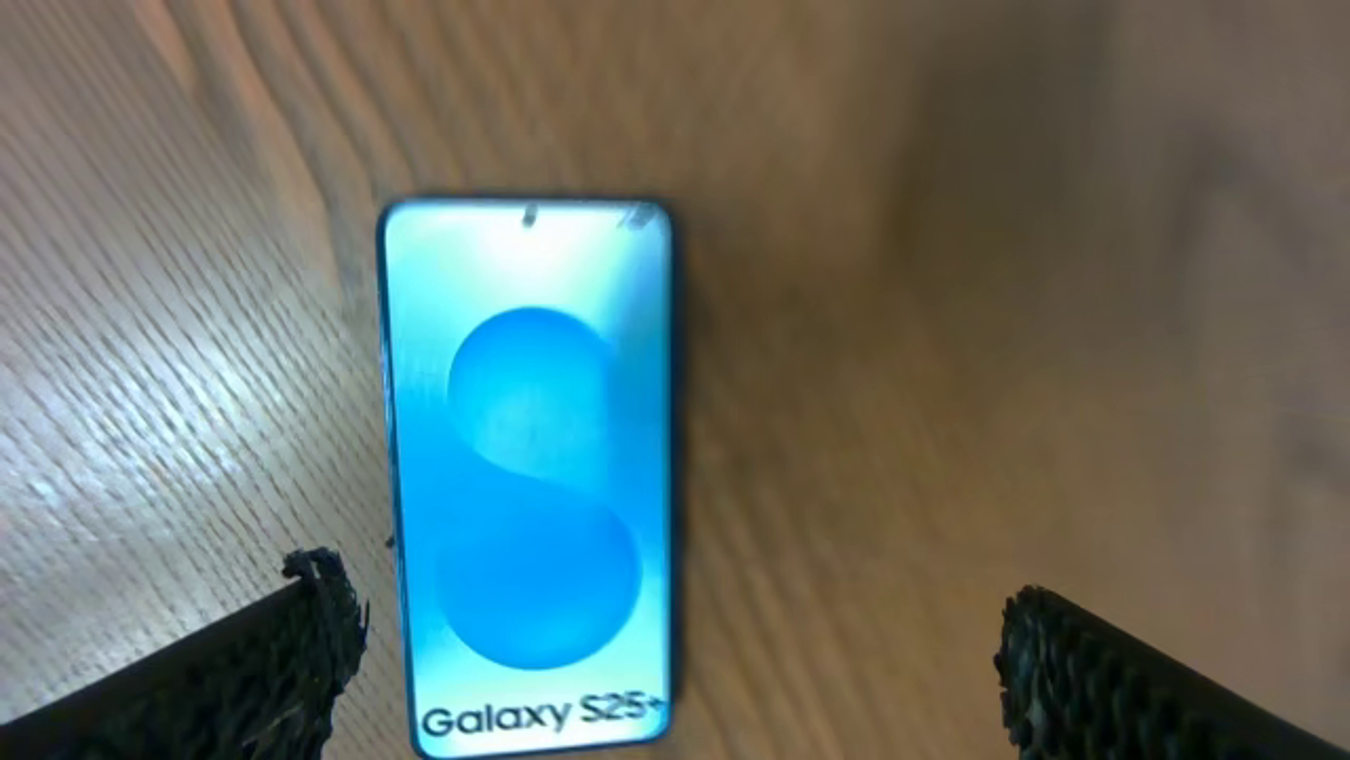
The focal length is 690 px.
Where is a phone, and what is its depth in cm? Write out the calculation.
Pixel: (528, 281)
Edge pixels: (394, 479), (672, 469)
Span in pixels = sqrt((672 - 394)^2 + (479 - 469)^2) = 278 px
Physical span ≈ 7.3 cm
Distance = focal length * physical span / span in pixels = 690 * 7.3 / 278 = 18.1 cm
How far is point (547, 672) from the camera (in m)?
0.19
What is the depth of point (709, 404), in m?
0.20
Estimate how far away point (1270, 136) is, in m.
0.22
